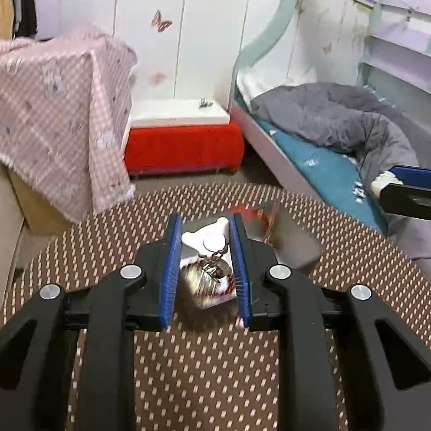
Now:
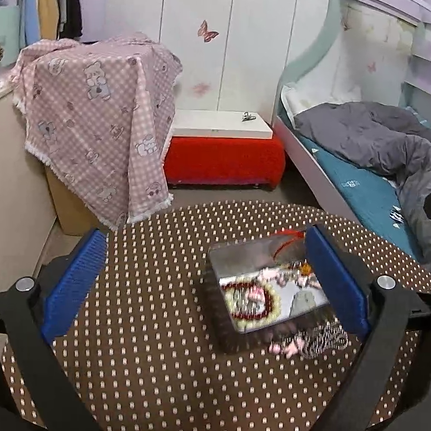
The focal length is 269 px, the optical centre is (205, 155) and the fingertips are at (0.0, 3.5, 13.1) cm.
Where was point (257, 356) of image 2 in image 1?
[225, 331]
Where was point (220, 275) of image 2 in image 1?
[182, 256]
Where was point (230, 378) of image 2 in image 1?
[203, 355]
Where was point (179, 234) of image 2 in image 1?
[139, 221]
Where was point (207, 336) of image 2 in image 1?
[176, 315]
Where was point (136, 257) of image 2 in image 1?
[101, 247]
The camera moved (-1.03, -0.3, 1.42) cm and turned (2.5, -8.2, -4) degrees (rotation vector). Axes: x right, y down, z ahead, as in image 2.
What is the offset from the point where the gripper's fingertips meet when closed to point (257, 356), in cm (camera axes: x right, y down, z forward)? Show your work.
Match in image 1: (225, 331)
Lens distortion: too large to triangulate
Depth by eye ~ 20.2 cm
Right of the camera ~ 5.1 cm
Down from the camera ~ 19.4 cm
Offset = (right, down, depth) - fingertips = (5.1, 19.4, 20.2) - (0.0, 3.5, 13.1) = (5.1, 15.9, 7.1) cm
Between the fingers? no
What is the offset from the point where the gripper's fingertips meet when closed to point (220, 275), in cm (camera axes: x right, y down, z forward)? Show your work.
Match in image 1: (182, 256)
Lens distortion: too large to triangulate
Depth by eye ~ 27.3 cm
Right of the camera ~ 1.7 cm
Down from the camera ~ 13.1 cm
Offset = (right, down, depth) - fingertips = (1.7, 13.1, 27.3) - (0.0, 3.5, 13.1) = (1.7, 9.6, 14.2) cm
Between the fingers? no
